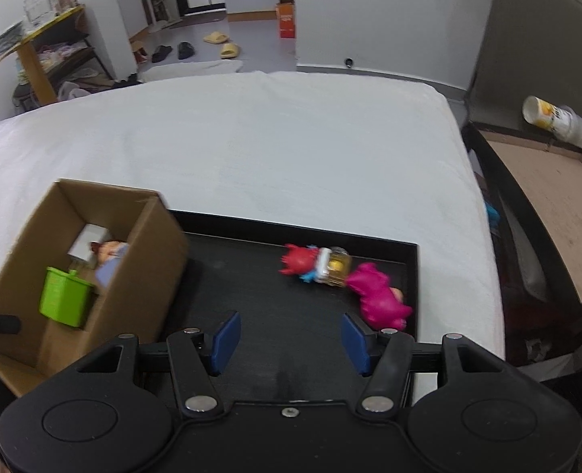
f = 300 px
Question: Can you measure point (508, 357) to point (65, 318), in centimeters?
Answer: 75.6 cm

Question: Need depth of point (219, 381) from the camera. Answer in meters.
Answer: 0.237 m

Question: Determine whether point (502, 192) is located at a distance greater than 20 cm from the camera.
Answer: Yes

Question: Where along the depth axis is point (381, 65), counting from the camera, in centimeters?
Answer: 134.5 cm

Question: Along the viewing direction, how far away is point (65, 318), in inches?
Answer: 9.1 in

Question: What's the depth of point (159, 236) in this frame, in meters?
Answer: 0.239 m

